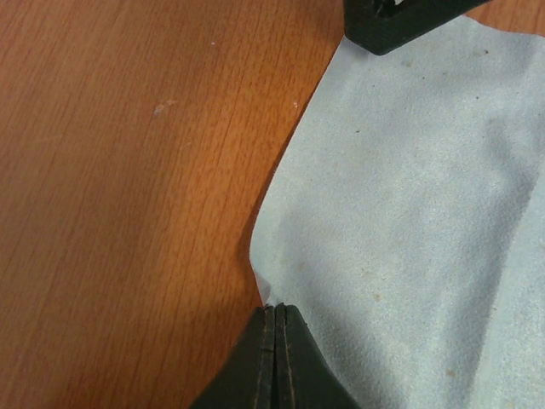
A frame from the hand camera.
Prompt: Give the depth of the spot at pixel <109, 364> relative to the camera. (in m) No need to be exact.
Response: 0.10 m

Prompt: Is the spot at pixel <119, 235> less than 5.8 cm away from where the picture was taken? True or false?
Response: False

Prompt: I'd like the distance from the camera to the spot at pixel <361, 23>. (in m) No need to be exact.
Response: 0.10 m

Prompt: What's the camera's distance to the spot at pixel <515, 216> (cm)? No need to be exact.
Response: 10 cm

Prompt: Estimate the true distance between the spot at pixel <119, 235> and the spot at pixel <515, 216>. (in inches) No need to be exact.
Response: 5 in

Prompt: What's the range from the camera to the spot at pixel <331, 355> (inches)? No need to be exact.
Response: 4 in

